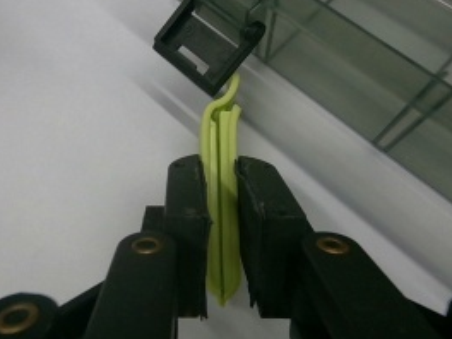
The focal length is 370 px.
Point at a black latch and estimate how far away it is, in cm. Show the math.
Location: (187, 36)
Endpoints: (175, 13), (240, 63)
Size in the image = √((240 − 175)² + (63 − 13)²) = 82 px
Real size ≈ 2.4 cm
Depth = focal length × real size / size in the image = 370 × 2.4 / 82 = 10.8 cm
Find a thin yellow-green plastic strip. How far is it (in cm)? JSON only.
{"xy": [221, 112], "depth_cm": 9.1}
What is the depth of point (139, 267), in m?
0.06
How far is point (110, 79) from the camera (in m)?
0.14
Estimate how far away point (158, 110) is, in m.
0.13
